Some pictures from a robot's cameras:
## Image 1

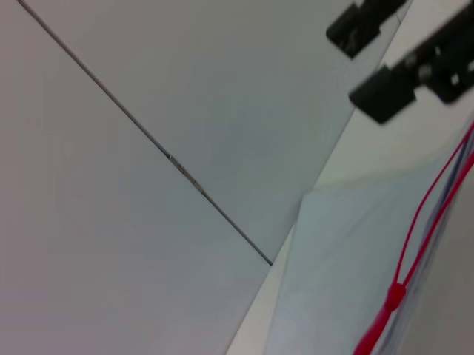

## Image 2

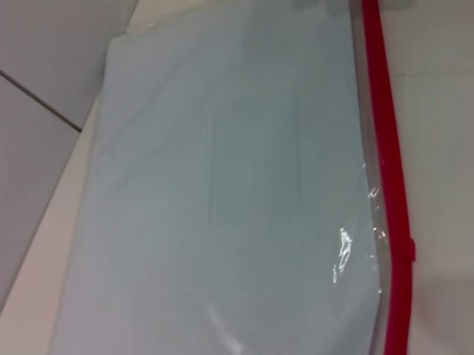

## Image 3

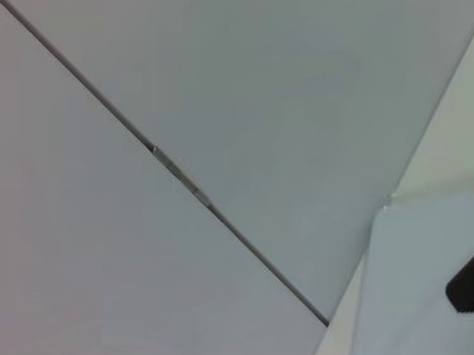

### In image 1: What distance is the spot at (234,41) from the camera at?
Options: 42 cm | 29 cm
42 cm

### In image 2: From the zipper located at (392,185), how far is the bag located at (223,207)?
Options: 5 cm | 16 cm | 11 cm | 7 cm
11 cm

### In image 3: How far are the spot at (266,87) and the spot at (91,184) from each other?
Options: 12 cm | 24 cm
12 cm

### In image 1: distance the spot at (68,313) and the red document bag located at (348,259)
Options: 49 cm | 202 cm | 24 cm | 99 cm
24 cm

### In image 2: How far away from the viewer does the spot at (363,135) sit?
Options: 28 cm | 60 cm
28 cm

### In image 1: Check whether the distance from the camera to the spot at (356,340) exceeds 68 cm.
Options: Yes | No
No

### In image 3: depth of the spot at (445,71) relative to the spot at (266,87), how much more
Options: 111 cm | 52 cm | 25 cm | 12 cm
12 cm

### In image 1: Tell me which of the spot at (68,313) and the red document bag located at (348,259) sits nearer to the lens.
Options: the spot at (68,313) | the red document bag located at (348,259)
the spot at (68,313)

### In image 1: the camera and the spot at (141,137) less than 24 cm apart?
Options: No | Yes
No

